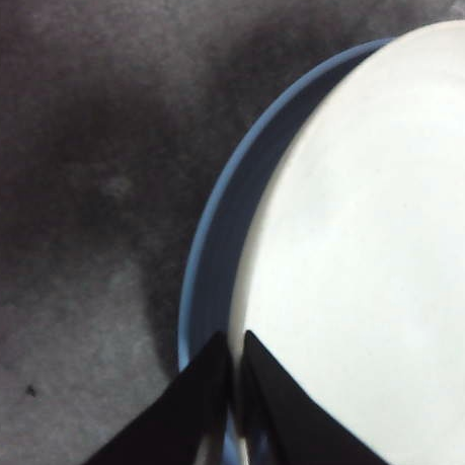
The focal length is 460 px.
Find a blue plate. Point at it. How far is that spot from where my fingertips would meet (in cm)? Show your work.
Where the fingertips would meet: at (239, 344), depth ≈ 12.3 cm
Blue plate: at (209, 265), depth ≈ 16.2 cm
Ahead = object depth - fingertip depth = 16.2 - 12.3 = 3.9 cm
Right of the fingertips ≈ -1.0 cm
Down from the fingertips ≈ -1.9 cm
Total distance = √(ahead² + right² + down²) = √(3.9² + (-1.0)² + (-1.9)²) = 4.5 cm
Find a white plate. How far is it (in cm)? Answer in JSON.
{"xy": [400, 265], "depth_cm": 16.7}
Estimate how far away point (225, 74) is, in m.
0.16
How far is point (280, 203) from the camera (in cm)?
12.9
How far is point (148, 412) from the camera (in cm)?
8.3
